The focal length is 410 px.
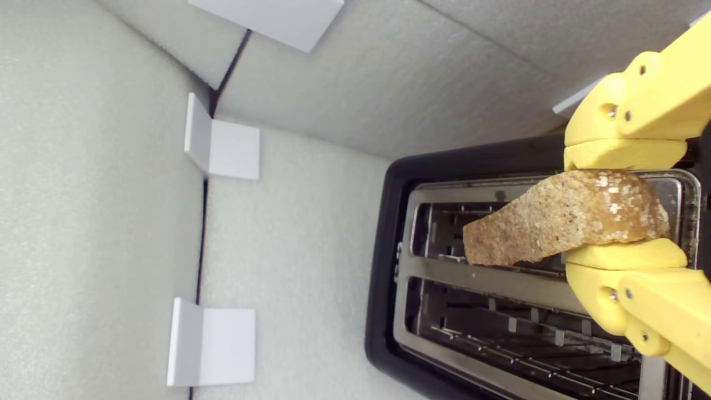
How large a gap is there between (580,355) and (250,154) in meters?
0.421

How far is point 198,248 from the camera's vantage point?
1.474 feet

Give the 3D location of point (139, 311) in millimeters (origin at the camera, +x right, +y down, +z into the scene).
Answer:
(-167, 85, 338)

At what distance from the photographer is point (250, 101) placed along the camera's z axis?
0.521 metres

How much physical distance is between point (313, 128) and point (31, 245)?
14.62 inches

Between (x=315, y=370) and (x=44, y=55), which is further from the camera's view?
(x=315, y=370)

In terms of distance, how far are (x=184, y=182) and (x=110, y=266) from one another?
14.5cm

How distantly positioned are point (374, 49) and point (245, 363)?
1.168ft

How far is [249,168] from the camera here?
52.7cm

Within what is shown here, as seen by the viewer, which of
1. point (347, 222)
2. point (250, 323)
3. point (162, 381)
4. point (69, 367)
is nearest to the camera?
point (69, 367)

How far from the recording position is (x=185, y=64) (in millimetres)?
471

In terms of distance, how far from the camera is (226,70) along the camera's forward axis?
18.79 inches

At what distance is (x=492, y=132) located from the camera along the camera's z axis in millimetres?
573

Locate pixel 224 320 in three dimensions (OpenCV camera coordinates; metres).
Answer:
(-0.124, 0.118, 0.429)

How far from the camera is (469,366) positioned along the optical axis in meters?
0.330

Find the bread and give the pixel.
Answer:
(561, 225)

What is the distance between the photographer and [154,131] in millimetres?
408

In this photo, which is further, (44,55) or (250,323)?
(250,323)
